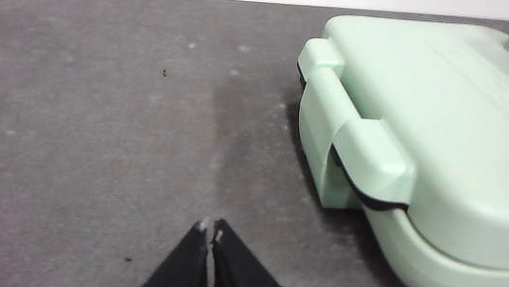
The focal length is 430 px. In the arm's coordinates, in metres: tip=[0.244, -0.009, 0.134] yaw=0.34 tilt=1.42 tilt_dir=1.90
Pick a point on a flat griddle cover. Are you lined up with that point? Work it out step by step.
Flat griddle cover: at (423, 141)
Going straight down, the gripper lands: below the image
Gap right in the image ~ 0.113 m
Gap up in the image ~ 0.103 m
Image right, in the arm's axes = (cos(yaw), sin(yaw)) = (cos(0.34), sin(0.34)) = (0.943, 0.333)
Image up, in the arm's axes = (-sin(yaw), cos(yaw)) = (-0.333, 0.943)
Move = gap right * image right + gap up * image up = 0.113 * (0.943, 0.333) + 0.103 * (-0.333, 0.943) = (0.072, 0.135) m
Target = tip + move = (0.244, -0.009) + (0.072, 0.135) = (0.316, 0.126) m
Distance to move = sqrt(0.072**2 + 0.135**2) = 0.153 m
Lined up (within 0.02 m)? 0.153 >= 0.02, so no
